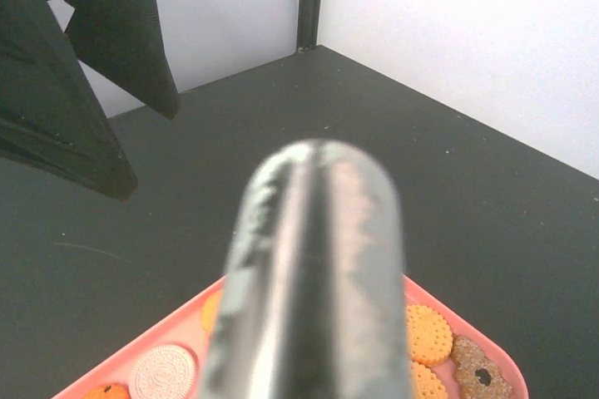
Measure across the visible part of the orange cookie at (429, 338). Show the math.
Real size ≈ 4.4 cm
Edges: (429, 307), (429, 366)
Apparent size = 366 − 307 = 59 px
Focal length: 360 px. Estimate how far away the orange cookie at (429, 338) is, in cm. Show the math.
Depth = focal length × real size ÷ apparent size = 360 × 4.4 ÷ 59 = 26.8 cm
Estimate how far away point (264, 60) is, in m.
0.667
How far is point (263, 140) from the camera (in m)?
0.453
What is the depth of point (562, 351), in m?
0.280
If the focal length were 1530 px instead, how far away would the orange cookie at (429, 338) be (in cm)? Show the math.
Depth = focal length × real size ÷ apparent size = 1530 × 4.4 ÷ 59 = 114.1 cm
